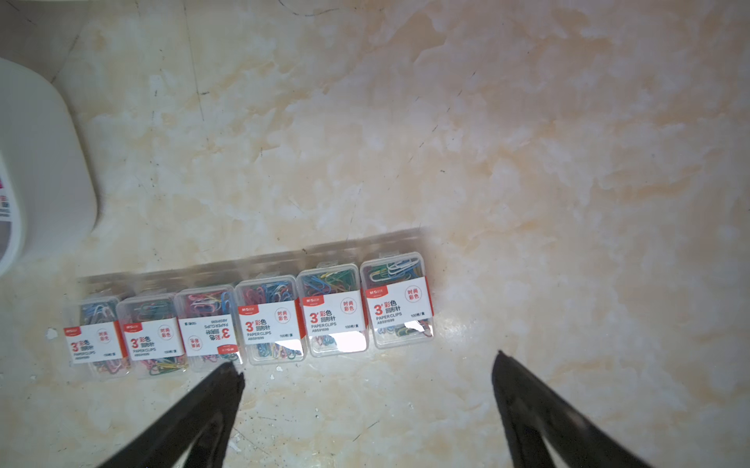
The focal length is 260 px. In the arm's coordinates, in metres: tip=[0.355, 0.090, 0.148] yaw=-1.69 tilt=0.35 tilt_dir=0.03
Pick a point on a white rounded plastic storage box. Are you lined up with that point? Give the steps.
White rounded plastic storage box: at (66, 195)
Spot straight below the gripper: (376, 276)
Offset right in the picture ~ -0.244 m
Offset up in the picture ~ 0.057 m
Picture right, in the arm's axes = (cos(yaw), sin(yaw)) = (cos(-1.69), sin(-1.69)) = (-0.119, -0.993)
Picture up, in the arm's axes = (-sin(yaw), cos(yaw)) = (0.993, -0.119)
Move = offset right * picture right + offset up * picture up = -0.244 * (-0.119, -0.993) + 0.057 * (0.993, -0.119) = (0.086, 0.236) m
New position = tip + move = (0.355, 0.090) + (0.086, 0.236) = (0.441, 0.326) m
Distance to move = sqrt(0.086**2 + 0.236**2) = 0.251 m
Lined up (within 0.02 m)? 0.251 >= 0.02, so no
